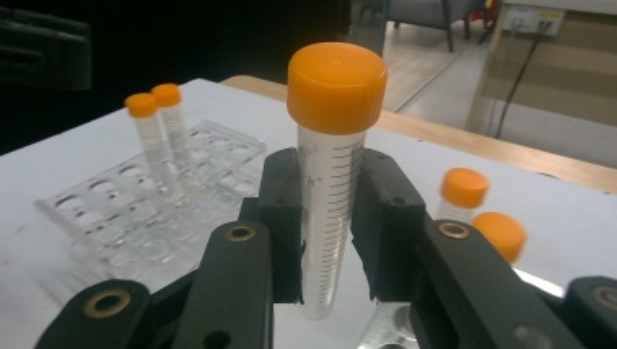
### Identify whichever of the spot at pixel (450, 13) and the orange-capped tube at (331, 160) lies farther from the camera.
spot at pixel (450, 13)

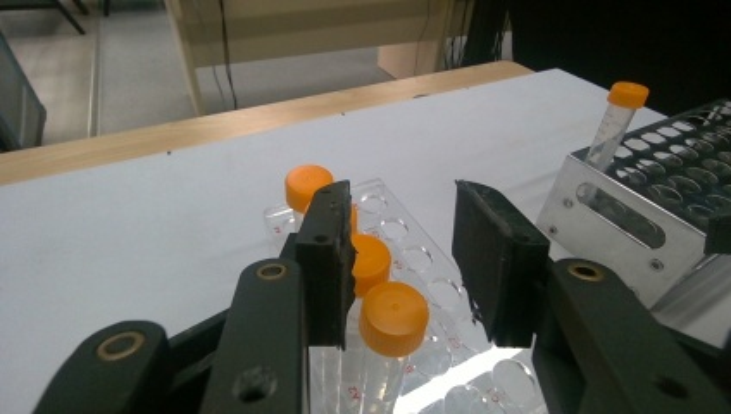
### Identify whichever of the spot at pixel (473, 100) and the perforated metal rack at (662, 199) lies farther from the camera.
spot at pixel (473, 100)

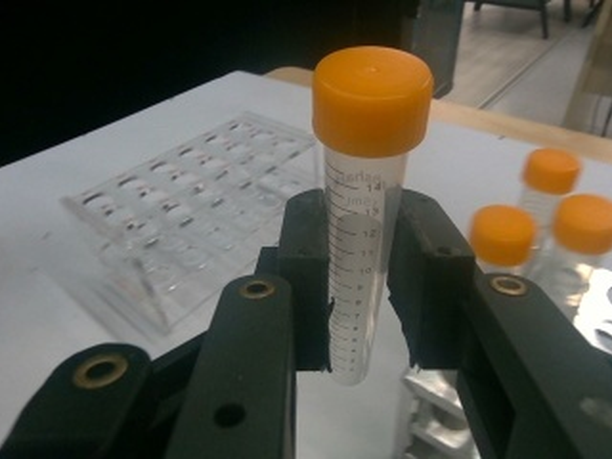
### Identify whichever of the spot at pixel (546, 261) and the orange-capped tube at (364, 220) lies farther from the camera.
spot at pixel (546, 261)

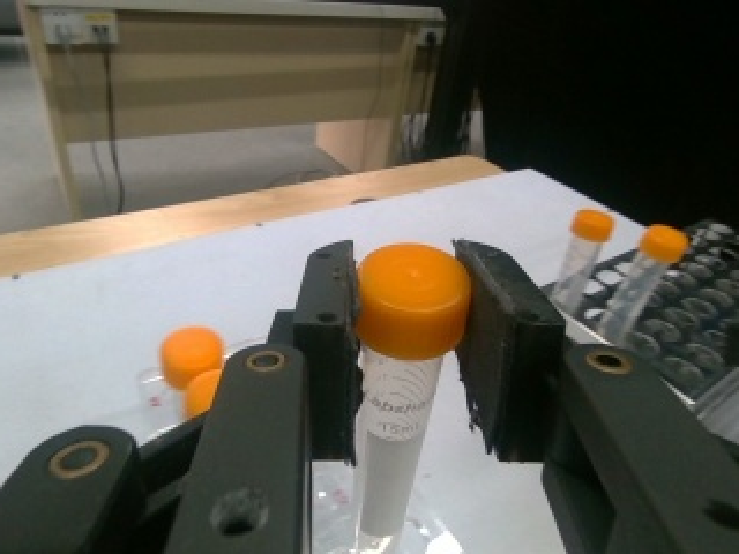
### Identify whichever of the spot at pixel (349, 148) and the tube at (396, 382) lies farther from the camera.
spot at pixel (349, 148)

